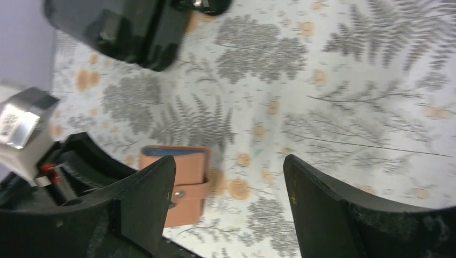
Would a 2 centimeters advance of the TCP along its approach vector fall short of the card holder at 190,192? yes
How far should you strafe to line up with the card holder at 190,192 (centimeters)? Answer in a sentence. Measured sideways from the fingers, the position of the card holder at 190,192 is 4.5 centimeters left.
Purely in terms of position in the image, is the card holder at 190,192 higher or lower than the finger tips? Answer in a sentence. The card holder at 190,192 is lower in the image.
